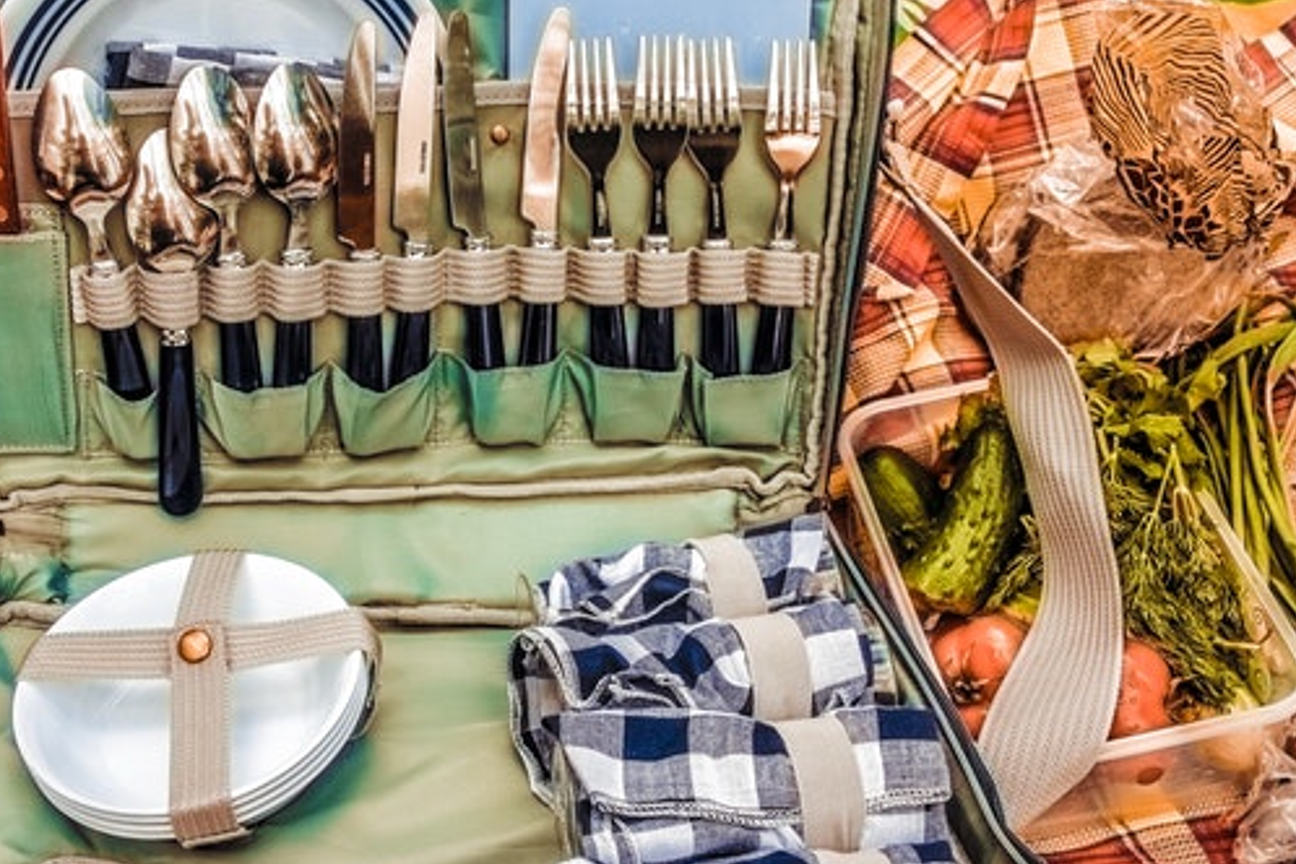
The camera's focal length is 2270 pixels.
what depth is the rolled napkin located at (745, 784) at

100.3 cm.

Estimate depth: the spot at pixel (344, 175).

113.1 cm.

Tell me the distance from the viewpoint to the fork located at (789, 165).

114.9 cm.

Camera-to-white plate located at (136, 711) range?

109.5 cm.

